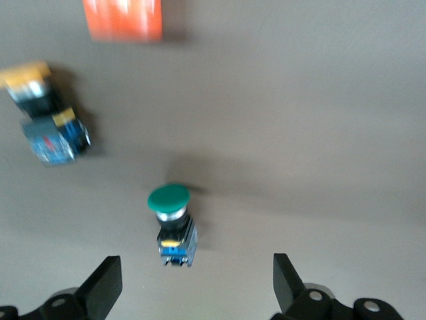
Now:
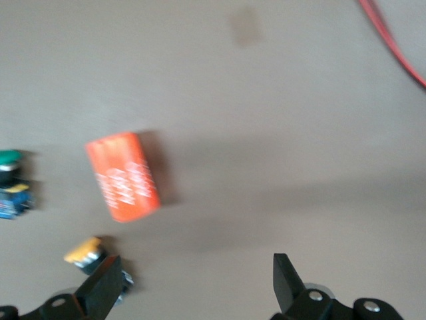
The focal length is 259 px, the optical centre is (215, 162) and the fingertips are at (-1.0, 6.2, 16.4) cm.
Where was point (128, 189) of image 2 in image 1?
out of view
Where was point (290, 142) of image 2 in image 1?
out of view
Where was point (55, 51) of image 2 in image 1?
out of view
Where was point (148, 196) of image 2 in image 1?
[150, 10]
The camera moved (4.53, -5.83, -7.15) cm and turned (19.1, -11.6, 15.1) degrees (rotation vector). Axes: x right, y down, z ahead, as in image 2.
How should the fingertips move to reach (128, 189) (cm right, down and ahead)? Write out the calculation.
Match in image 1: out of view, so can't triangulate
Depth by eye ~ 24.1 cm
Right of the camera = (x - centre x) * depth / focal length = (128 - 215) * 24.1 / 259 = -8.1 cm
Down from the camera = (y - centre y) * depth / focal length = (189 - 162) * 24.1 / 259 = 2.5 cm
From the fingertips = (right, down, depth) - fingertips = (-8.1, 2.5, 24.1) - (-1.0, 6.2, 16.4) = (-7.1, -3.7, 7.7) cm
Would closing now pinch that exact spot? no
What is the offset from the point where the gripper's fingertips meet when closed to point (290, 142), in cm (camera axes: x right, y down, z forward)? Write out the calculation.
Match in image 1: out of view, so can't triangulate
Depth by eye ~ 23.9 cm
Right of the camera = (x - centre x) * depth / focal length = (290 - 215) * 23.9 / 259 = 6.9 cm
Down from the camera = (y - centre y) * depth / focal length = (142 - 162) * 23.9 / 259 = -1.8 cm
From the fingertips = (right, down, depth) - fingertips = (6.9, -1.8, 23.9) - (-1.0, 6.2, 16.4) = (7.9, -8.0, 7.5) cm
Would closing now pinch that exact spot? no
